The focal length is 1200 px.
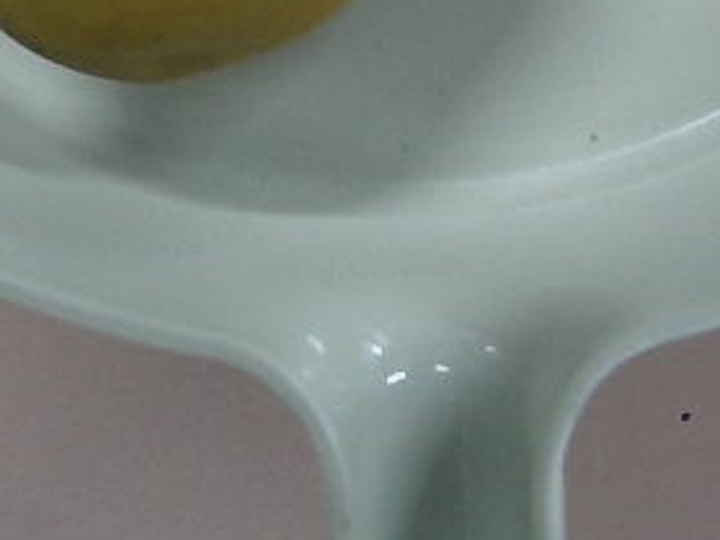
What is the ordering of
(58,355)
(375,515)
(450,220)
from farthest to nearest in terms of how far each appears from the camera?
(58,355)
(450,220)
(375,515)

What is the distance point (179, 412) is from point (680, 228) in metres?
0.151

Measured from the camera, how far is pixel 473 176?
19.2 cm

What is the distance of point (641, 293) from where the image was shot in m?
0.153

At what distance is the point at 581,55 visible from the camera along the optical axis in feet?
0.635

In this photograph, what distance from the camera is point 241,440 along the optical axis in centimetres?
28.4

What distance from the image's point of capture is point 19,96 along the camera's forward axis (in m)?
0.186

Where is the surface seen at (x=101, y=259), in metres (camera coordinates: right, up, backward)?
(-0.035, 0.001, -0.161)

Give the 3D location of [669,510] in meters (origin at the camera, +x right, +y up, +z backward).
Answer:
(0.075, -0.058, -0.291)

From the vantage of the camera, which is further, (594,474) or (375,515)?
(594,474)

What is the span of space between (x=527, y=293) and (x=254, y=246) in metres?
0.041

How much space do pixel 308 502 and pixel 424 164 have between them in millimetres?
120

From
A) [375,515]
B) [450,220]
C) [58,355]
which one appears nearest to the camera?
[375,515]

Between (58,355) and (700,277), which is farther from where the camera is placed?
(58,355)

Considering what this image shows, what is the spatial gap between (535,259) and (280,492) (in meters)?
0.139

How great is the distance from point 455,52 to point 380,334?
0.208ft

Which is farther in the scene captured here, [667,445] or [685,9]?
[667,445]

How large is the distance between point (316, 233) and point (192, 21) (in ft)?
0.133

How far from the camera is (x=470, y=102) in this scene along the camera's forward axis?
0.195 m

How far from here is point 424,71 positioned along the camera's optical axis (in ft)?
0.642

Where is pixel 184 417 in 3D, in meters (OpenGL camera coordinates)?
(-0.041, -0.035, -0.283)

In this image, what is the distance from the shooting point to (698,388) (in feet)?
0.942

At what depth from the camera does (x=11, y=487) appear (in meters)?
0.283
